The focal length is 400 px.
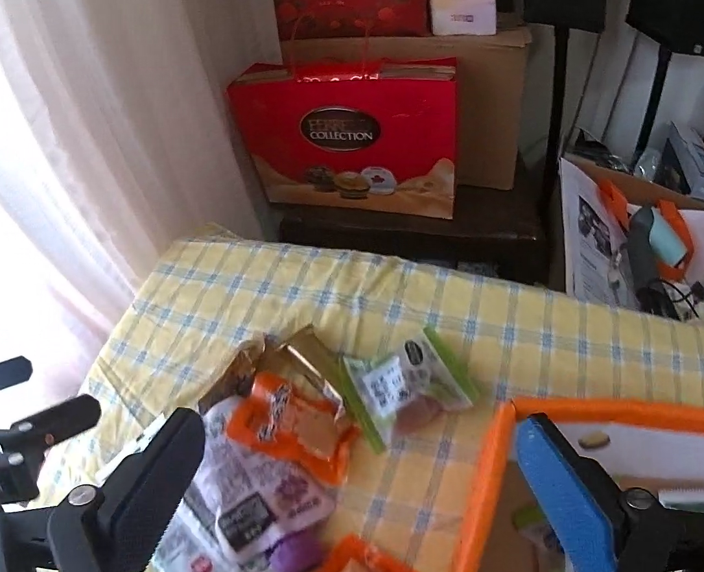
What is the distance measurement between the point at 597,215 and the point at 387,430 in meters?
0.52

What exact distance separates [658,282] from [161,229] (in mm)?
657

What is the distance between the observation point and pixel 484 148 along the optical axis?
580 millimetres

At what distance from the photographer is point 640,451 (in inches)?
6.78

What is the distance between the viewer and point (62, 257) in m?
0.34

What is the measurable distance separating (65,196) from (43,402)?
1.109ft

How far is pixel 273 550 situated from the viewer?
0.19m

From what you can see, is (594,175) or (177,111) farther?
(594,175)

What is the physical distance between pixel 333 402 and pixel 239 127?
0.48 meters

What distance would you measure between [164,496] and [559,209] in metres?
0.60

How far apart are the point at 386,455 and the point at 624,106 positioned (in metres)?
0.92

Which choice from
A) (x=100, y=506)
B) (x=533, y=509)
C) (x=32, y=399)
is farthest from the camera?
(x=32, y=399)

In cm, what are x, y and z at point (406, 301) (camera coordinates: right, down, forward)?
(4.1, 1.2, 30.4)

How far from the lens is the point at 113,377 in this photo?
0.30 m

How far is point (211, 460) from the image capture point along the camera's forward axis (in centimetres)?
21.7

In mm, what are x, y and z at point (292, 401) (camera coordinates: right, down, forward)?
(-39, 74, 249)

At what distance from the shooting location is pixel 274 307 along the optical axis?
1.051 ft

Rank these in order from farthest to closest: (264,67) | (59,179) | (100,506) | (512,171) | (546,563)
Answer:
(512,171) > (264,67) > (59,179) > (546,563) > (100,506)

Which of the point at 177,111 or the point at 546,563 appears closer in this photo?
the point at 546,563

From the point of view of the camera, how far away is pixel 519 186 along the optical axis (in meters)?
0.64

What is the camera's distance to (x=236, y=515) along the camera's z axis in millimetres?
199

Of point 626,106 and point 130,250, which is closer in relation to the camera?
point 130,250

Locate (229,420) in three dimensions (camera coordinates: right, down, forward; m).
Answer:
(-0.077, 0.083, 0.230)
